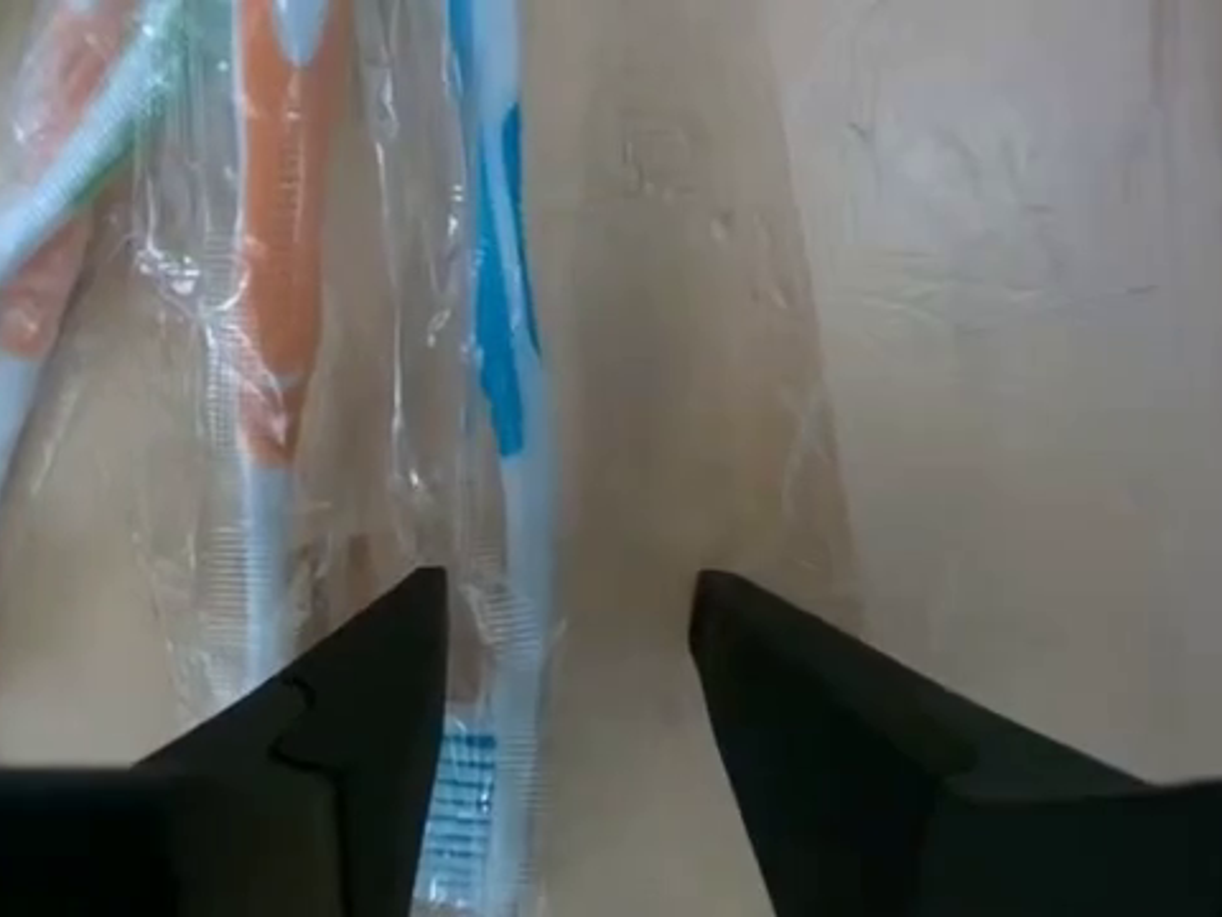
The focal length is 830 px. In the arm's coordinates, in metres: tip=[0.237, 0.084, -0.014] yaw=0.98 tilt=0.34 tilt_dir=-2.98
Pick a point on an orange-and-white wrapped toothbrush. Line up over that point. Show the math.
Orange-and-white wrapped toothbrush: at (273, 332)
Going straight down, the gripper lands at: (578, 599)
Error right in the picture ≈ -0.039 m
Error up in the picture ≈ 0.035 m
Picture right, in the arm's axes = (cos(yaw), sin(yaw)) = (cos(0.98), sin(0.98)) = (0.557, 0.830)
Picture up, in the arm's axes = (-sin(yaw), cos(yaw)) = (-0.830, 0.557)
Move = error right * picture right + error up * picture up = -0.039 * (0.557, 0.830) + 0.035 * (-0.830, 0.557) = (-0.051, -0.013) m
Target = tip + move = (0.237, 0.084) + (-0.051, -0.013) = (0.186, 0.071) m
Distance to move = sqrt((-0.051)^2 + (-0.013)^2) = 0.053 m
Lined up before the move (within 0.02 m)? 0.053 >= 0.02, so no
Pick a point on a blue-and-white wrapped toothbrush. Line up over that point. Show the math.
Blue-and-white wrapped toothbrush: at (502, 406)
Going straight down, the gripper lands at: (578, 599)
Error right in the picture ≈ -0.010 m
Error up in the picture ≈ 0.026 m
Picture right, in the arm's axes = (cos(yaw), sin(yaw)) = (cos(0.98), sin(0.98)) = (0.557, 0.830)
Picture up, in the arm's axes = (-sin(yaw), cos(yaw)) = (-0.830, 0.557)
Move = error right * picture right + error up * picture up = -0.010 * (0.557, 0.830) + 0.026 * (-0.830, 0.557) = (-0.027, 0.006) m
Target = tip + move = (0.237, 0.084) + (-0.027, 0.006) = (0.210, 0.090) m
Distance to move = sqrt((-0.027)^2 + 0.006^2) = 0.028 m
Lined up before the move (within 0.02 m)? 0.028 >= 0.02, so no
